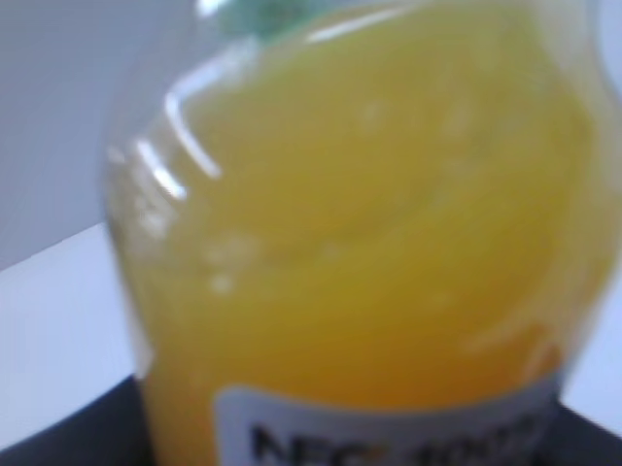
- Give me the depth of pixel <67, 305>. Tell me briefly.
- 0.360 m.
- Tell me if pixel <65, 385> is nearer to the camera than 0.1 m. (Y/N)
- N
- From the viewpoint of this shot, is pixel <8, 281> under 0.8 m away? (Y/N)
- Y
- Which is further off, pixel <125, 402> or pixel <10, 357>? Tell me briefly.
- Probably pixel <10, 357>.
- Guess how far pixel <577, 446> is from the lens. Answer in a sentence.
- The camera is 0.065 m from pixel <577, 446>.
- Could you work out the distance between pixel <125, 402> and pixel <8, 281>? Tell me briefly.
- Around 0.421 m.
